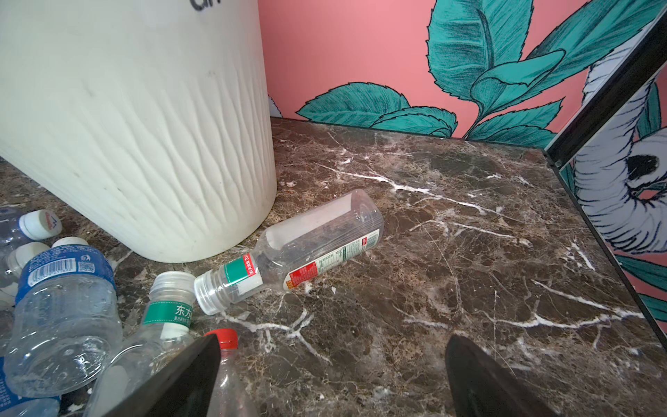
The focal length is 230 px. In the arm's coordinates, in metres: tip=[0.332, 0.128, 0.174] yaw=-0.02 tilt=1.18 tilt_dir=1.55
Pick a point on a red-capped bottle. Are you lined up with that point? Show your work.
Red-capped bottle: at (228, 376)
Going straight down, the gripper lands at: (326, 395)
Offset right in the image ≈ -0.093 m
Offset up in the image ≈ 0.015 m
Image right, in the arm's axes = (cos(yaw), sin(yaw)) = (cos(-0.02), sin(-0.02)) = (1.000, -0.020)
Image up, in the arm's axes = (-sin(yaw), cos(yaw)) = (0.020, 1.000)
Move = offset right × image right + offset up × image up = -0.093 × (1.000, -0.020) + 0.015 × (0.020, 1.000) = (-0.093, 0.017) m
Goal = tip + move = (0.332, 0.128) + (-0.093, 0.017) = (0.239, 0.145) m
Distance to move = √((-0.093)² + 0.017²) = 0.095 m
Lined up (within 0.02 m)? 0.095 ≥ 0.02, so no
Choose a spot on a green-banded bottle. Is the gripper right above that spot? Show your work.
Green-banded bottle: at (299, 249)
Going straight down, the gripper lands at: (326, 395)
Offset right in the image ≈ -0.028 m
Offset up in the image ≈ 0.108 m
Image right, in the arm's axes = (cos(yaw), sin(yaw)) = (cos(-0.02), sin(-0.02)) = (1.000, -0.020)
Image up, in the arm's axes = (-sin(yaw), cos(yaw)) = (0.020, 1.000)
Move = offset right × image right + offset up × image up = -0.028 × (1.000, -0.020) + 0.108 × (0.020, 1.000) = (-0.026, 0.109) m
Goal = tip + move = (0.332, 0.128) + (-0.026, 0.109) = (0.306, 0.237) m
Distance to move = √((-0.026)² + 0.109²) = 0.112 m
Lined up (within 0.02 m)? 0.112 ≥ 0.02, so no
